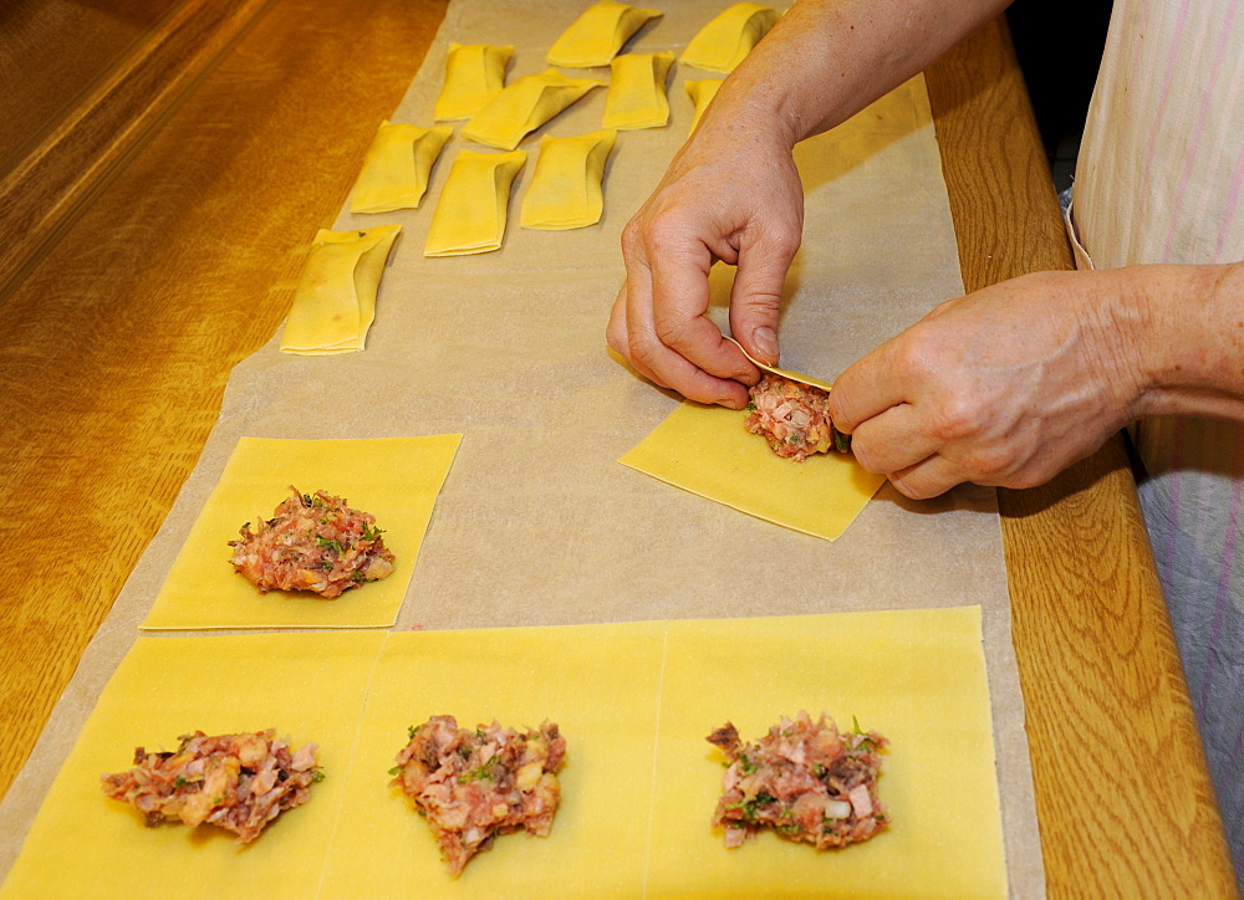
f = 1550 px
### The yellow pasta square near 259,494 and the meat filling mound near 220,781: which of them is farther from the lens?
yellow pasta square

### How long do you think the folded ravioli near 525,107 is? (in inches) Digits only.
3.1

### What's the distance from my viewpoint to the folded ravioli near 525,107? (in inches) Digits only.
33.5

